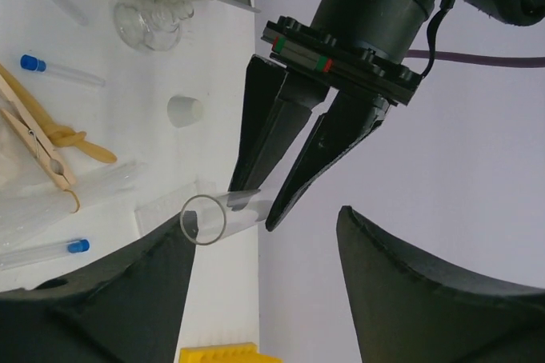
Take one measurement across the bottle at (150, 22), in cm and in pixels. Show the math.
True size: about 8.0 cm
Opposite edges: (114, 13), (180, 30)
Apparent size = sqrt((180 - 114)^2 + (30 - 13)^2) = 68 px
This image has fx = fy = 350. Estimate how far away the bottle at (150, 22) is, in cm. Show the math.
Depth = focal length * true size / apparent size = 350 * 8.0 / 68 = 41.2 cm
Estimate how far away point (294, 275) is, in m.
0.724
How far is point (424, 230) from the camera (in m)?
0.613
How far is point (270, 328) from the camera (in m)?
0.746
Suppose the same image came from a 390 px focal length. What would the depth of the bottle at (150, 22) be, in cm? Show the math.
Depth = focal length * true size / apparent size = 390 * 8.0 / 68 = 45.9 cm
